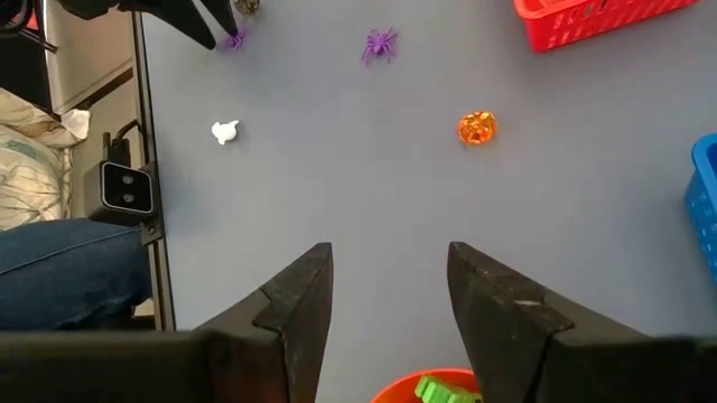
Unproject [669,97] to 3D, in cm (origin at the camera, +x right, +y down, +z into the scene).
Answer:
(17.8, -5.8, 20.4)

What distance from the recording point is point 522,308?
2.64 inches

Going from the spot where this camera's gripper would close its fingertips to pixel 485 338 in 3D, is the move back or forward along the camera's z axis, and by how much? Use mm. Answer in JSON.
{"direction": "back", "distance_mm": 27}

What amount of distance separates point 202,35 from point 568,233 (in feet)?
1.14

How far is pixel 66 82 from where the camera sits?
6.573 feet

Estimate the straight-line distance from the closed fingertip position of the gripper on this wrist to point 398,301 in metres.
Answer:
0.14

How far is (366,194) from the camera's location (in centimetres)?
26.4

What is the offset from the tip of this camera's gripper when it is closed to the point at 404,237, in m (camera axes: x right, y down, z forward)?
(0.023, 0.006, 0.137)

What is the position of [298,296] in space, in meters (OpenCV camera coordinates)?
(-0.011, 0.018, 0.070)

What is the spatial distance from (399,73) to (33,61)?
2463 millimetres

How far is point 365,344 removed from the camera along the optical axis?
0.786 feet

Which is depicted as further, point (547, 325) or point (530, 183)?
point (530, 183)

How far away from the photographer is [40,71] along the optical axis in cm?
192.2

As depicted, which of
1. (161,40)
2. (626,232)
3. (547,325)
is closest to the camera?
(547,325)

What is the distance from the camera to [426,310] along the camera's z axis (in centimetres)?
23.0

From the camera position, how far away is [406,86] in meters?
0.27

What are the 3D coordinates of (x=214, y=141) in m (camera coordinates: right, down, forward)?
(-0.129, -0.055, 0.335)

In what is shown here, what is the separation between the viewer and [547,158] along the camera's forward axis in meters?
0.22

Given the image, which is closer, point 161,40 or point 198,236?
point 198,236

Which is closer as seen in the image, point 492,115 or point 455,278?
point 455,278

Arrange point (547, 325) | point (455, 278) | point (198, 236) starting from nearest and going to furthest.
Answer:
point (547, 325)
point (455, 278)
point (198, 236)

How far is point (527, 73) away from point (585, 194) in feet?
0.29

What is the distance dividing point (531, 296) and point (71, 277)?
67.1 centimetres

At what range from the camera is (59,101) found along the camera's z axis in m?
1.97

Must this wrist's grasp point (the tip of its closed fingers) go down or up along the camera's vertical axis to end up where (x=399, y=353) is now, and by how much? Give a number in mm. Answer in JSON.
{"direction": "down", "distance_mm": 78}

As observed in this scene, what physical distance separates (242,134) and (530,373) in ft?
0.99

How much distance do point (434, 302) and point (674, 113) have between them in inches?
6.83
